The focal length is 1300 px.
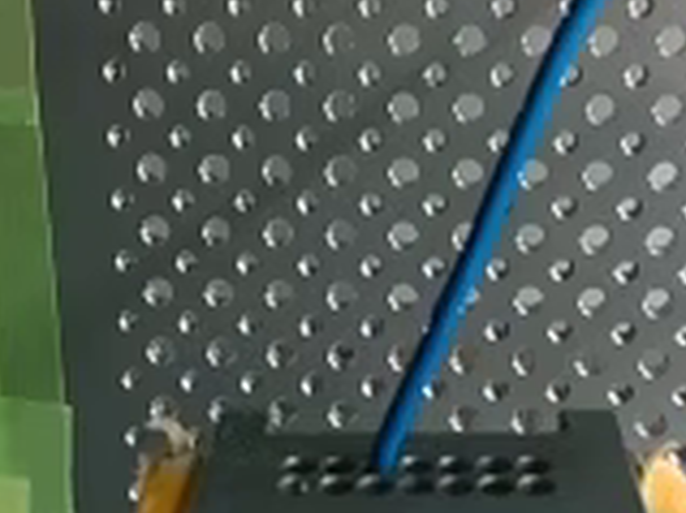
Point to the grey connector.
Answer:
(424,497)

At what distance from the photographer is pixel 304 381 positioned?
0.42 m

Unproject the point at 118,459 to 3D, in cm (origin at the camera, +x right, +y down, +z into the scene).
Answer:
(-7.5, 6.8, 43.7)

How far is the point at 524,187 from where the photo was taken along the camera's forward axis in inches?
15.78

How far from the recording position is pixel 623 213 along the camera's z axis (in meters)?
0.40

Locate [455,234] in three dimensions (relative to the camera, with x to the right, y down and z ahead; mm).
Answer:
(35, -7, 407)

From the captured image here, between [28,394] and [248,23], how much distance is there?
0.472 ft

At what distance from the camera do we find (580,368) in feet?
1.36

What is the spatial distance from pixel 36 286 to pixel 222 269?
0.06 metres

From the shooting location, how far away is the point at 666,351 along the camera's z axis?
406 mm

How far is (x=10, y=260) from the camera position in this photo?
426mm

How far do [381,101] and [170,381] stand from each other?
0.380 ft

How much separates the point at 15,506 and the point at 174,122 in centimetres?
14.5

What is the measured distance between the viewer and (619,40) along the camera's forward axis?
388 millimetres

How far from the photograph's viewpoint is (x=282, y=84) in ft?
1.32
